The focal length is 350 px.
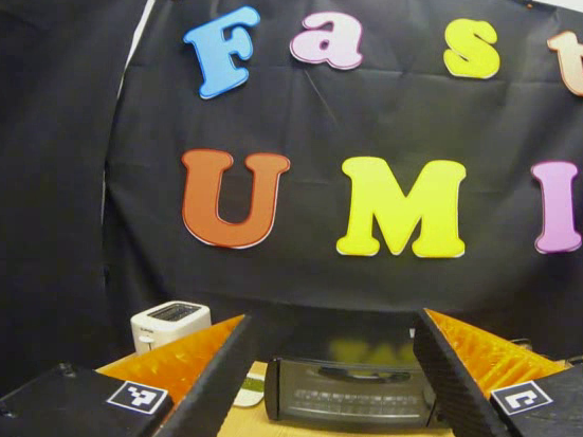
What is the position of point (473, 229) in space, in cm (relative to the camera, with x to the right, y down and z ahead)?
(48.3, 4.6, 81.3)

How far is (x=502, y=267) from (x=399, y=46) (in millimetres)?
815

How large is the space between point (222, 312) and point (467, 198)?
2.502 ft

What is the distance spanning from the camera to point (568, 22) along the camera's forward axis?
0.718 meters

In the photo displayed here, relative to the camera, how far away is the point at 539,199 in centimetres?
76.8

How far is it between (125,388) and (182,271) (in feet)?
2.952

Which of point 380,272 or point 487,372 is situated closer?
point 487,372

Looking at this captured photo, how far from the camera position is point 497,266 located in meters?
0.786

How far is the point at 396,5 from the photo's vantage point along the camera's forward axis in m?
0.865

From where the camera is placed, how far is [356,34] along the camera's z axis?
2.933ft

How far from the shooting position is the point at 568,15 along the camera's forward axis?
714mm

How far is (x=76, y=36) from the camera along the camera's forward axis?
70.9cm

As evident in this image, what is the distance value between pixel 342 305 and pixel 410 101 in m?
0.680

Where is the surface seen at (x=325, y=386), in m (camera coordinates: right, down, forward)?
(0.044, 0.323, 0.502)

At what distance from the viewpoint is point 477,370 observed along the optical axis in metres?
0.087

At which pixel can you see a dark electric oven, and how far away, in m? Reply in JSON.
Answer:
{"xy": [350, 393], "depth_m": 0.500}

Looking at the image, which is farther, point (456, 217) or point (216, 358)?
point (456, 217)

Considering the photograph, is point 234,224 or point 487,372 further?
point 234,224
